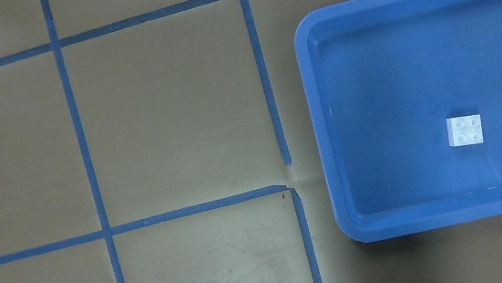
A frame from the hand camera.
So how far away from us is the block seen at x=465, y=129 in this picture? approx. 47.0 centimetres
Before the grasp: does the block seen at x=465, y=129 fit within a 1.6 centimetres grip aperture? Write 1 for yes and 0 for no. 0
